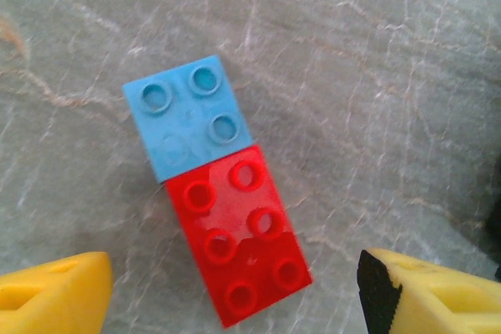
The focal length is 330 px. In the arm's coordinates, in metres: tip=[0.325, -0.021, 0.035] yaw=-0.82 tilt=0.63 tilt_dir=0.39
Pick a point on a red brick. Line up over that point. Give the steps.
Red brick: at (245, 233)
Where the gripper would land: (228, 264)
Offset right in the picture ≈ 0.005 m
Offset up in the picture ≈ 0.009 m
Picture right, in the arm's axes = (cos(yaw), sin(yaw)) = (cos(-0.82), sin(-0.82)) = (0.682, -0.731)
Picture up, in the arm's axes = (-sin(yaw), cos(yaw)) = (0.731, 0.682)
Move = offset right × picture right + offset up × picture up = 0.005 × (0.682, -0.731) + 0.009 × (0.731, 0.682) = (0.010, 0.002) m
New position = tip + move = (0.325, -0.021) + (0.010, 0.002) = (0.335, -0.019) m
Length of the move = √(0.010² + 0.002²) = 0.010 m
Lined up before moving (within 0.02 m)? 0.010 < 0.02, so yes
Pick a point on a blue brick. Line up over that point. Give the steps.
Blue brick: at (186, 116)
Where the gripper would land: (228, 264)
Offset right in the picture ≈ -0.012 m
Offset up in the picture ≈ 0.044 m
Picture right, in the arm's axes = (cos(yaw), sin(yaw)) = (cos(-0.82), sin(-0.82)) = (0.682, -0.731)
Picture up, in the arm's axes = (-sin(yaw), cos(yaw)) = (0.731, 0.682)
Move = offset right × picture right + offset up × picture up = -0.012 × (0.682, -0.731) + 0.044 × (0.731, 0.682) = (0.024, 0.039) m
New position = tip + move = (0.325, -0.021) + (0.024, 0.039) = (0.349, 0.018) m
Length of the move = √(0.024² + 0.039²) = 0.046 m
Lined up before moving (within 0.02 m)? 0.046 ≥ 0.02, so no
